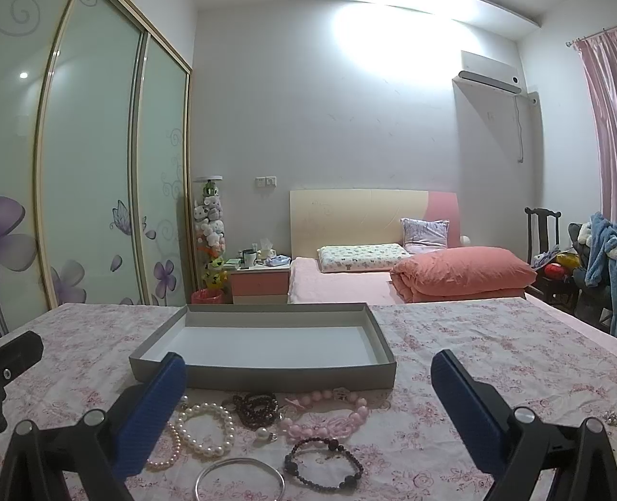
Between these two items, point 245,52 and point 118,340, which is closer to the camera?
point 118,340

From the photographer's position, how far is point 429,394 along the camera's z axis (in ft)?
0.919

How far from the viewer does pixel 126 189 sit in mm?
1467

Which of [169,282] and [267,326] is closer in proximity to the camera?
[267,326]

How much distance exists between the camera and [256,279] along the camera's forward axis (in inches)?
84.98

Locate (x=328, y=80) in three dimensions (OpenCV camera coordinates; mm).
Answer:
(174, -1497, 2279)

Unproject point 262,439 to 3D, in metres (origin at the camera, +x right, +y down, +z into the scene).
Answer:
(-0.043, 0.170, 0.225)

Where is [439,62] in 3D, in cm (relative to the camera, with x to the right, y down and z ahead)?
(125.5, -186.1, 224.4)

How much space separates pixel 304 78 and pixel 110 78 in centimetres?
163.5

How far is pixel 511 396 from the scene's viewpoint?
0.245m

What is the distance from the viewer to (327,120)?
2.335 metres

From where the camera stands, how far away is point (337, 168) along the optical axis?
94.27 inches

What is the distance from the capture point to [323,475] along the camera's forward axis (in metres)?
0.184

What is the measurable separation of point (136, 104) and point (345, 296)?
1706 millimetres

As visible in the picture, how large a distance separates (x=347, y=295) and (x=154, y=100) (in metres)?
1.828

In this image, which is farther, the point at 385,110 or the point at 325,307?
the point at 385,110

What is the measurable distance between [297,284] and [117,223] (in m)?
1.127

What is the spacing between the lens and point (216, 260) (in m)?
2.282

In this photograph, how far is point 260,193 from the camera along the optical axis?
2.411m

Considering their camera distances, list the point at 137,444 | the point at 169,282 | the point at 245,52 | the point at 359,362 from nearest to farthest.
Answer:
the point at 137,444 → the point at 359,362 → the point at 169,282 → the point at 245,52

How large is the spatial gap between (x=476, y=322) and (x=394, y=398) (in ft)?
0.903

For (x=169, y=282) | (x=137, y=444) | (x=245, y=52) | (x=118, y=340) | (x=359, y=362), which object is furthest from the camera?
(x=245, y=52)

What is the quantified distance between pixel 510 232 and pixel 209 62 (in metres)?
3.340
